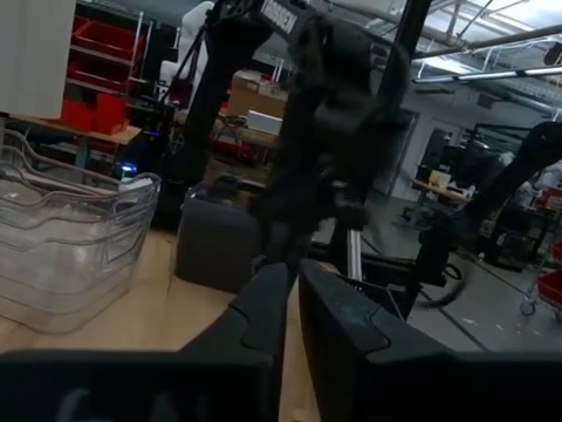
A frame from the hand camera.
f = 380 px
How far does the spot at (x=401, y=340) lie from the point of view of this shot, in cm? Approximately 6.4 cm.
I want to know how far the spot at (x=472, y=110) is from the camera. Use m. Approximately 5.044 m.
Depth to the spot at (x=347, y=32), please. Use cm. Approximately 37.5 cm.
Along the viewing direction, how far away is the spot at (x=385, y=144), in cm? Approximately 35.1 cm.
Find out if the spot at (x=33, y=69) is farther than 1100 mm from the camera No.
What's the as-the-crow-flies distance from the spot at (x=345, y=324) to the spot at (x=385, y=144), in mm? Approximately 305 mm.
